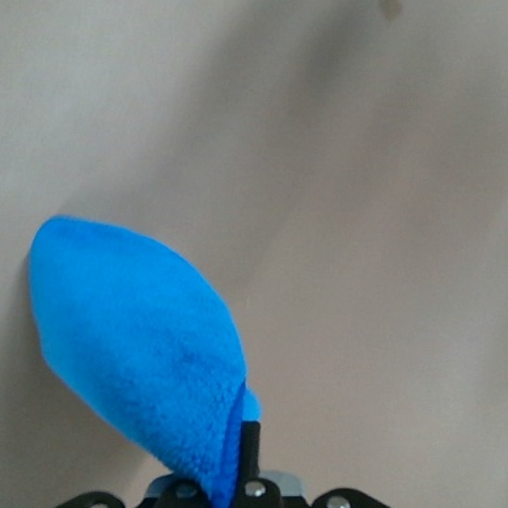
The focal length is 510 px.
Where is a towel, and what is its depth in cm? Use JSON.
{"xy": [138, 334], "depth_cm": 16.8}
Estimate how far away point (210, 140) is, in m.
0.441
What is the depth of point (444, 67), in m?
0.581
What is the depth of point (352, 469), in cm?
50.6
